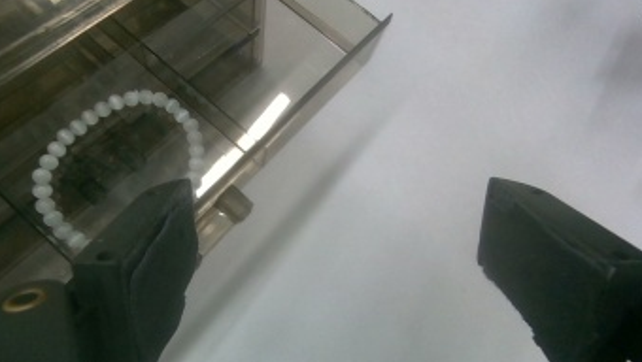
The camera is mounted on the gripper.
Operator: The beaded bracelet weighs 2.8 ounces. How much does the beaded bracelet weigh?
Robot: 2.8 ounces
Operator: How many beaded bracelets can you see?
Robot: Just one
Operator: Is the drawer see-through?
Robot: Yes, you can see through the drawer's clear, tinted material.
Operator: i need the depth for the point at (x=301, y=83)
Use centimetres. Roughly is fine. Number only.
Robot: 27
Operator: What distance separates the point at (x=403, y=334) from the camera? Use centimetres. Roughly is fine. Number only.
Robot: 22
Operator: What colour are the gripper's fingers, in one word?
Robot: Black
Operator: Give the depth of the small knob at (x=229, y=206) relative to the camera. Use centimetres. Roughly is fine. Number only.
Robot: 14
